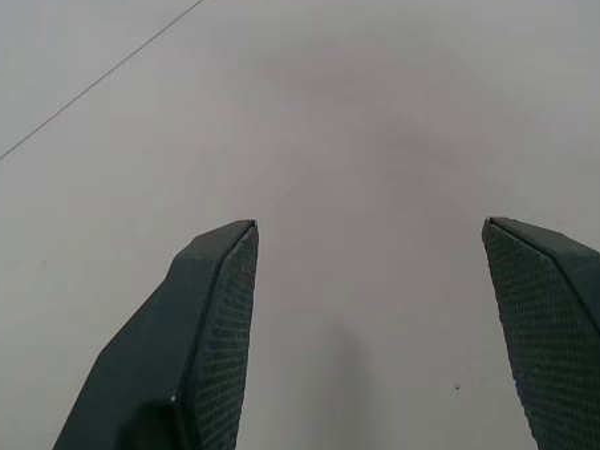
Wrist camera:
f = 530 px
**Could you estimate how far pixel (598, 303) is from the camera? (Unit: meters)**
0.065 meters

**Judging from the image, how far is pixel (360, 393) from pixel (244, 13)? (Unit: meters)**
0.142 meters

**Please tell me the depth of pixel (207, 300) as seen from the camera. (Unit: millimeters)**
70 millimeters

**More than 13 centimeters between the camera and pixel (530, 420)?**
no

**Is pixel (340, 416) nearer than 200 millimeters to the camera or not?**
yes

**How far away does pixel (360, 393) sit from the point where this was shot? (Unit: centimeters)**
12.1 centimeters

